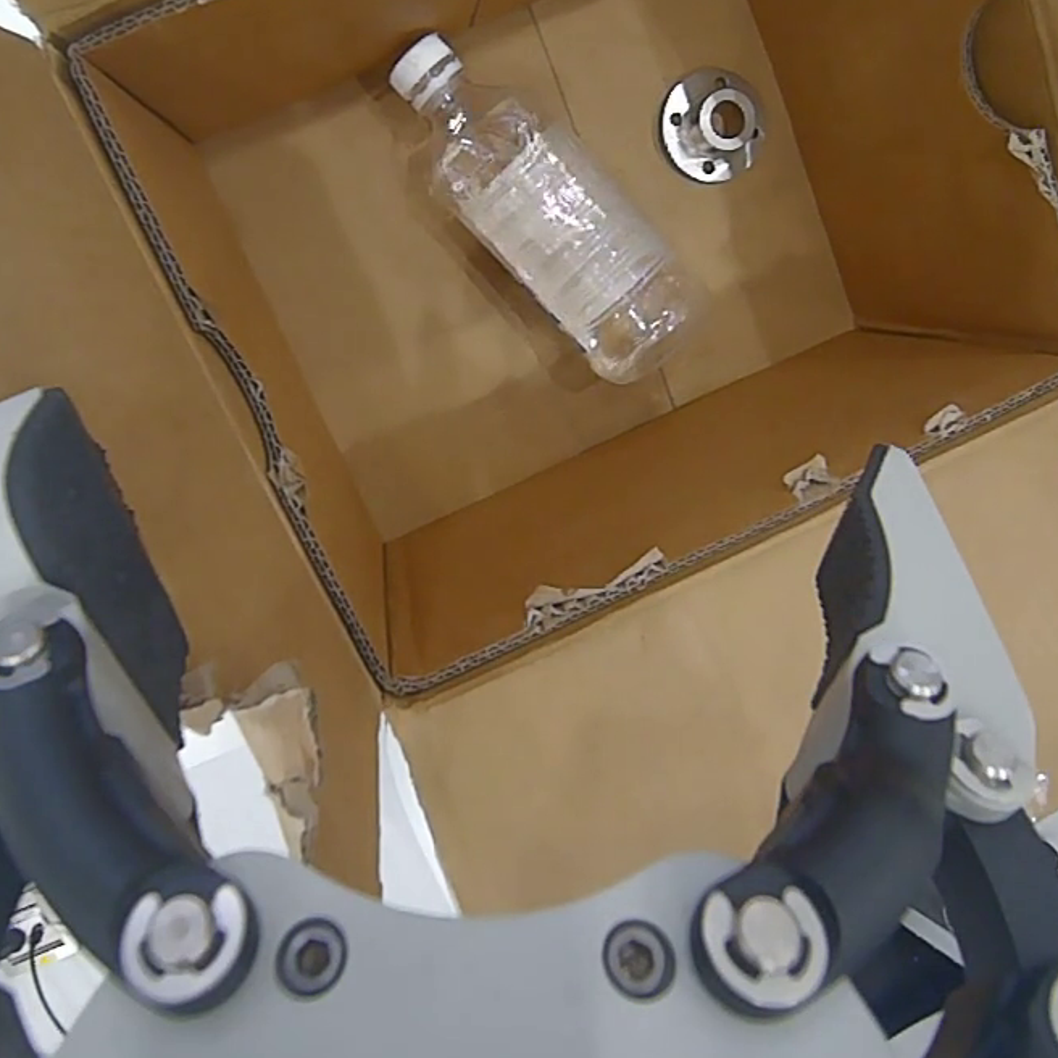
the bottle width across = 6 cm
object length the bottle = 19 cm
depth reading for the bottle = 35 cm
